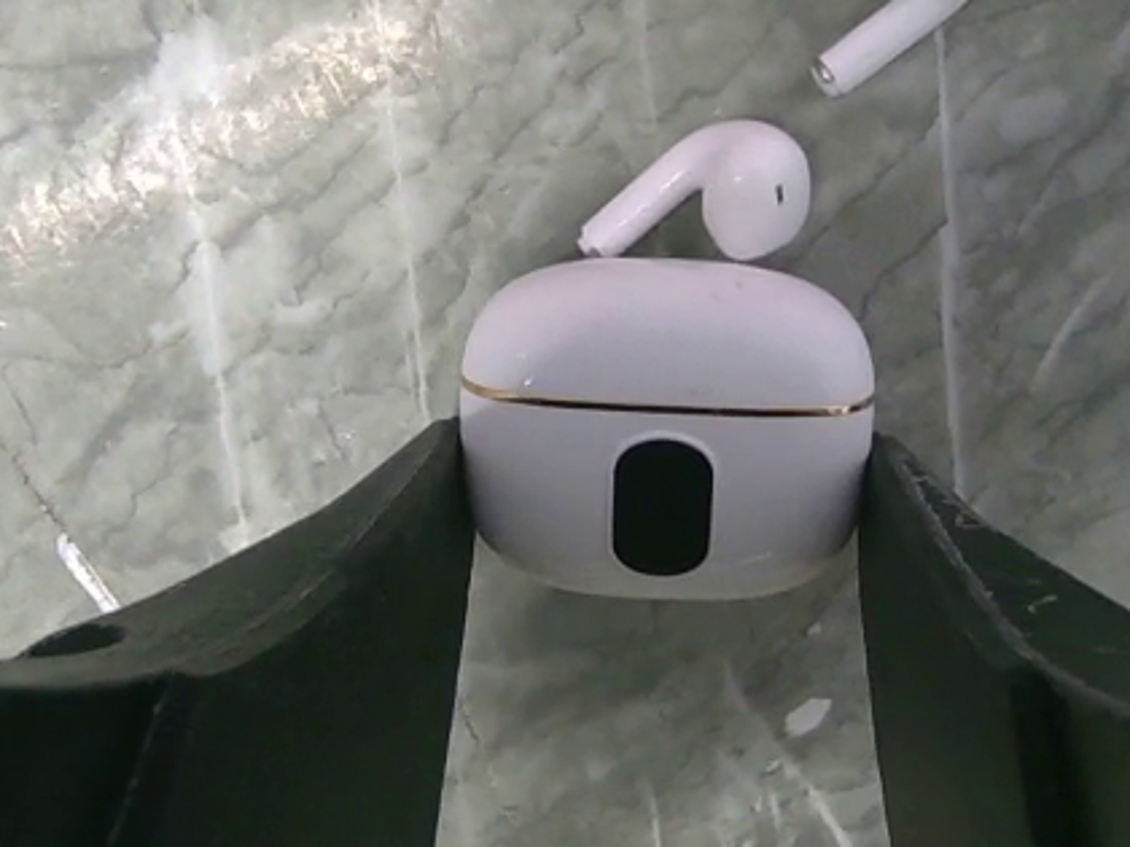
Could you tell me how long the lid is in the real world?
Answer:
I'd guess 4.9 centimetres.
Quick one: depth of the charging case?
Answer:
12.6 centimetres from the camera.
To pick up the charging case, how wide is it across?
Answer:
5.1 centimetres
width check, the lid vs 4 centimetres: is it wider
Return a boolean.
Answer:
false
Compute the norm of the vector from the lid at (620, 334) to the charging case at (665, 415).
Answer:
Estimated: 1.1 centimetres.
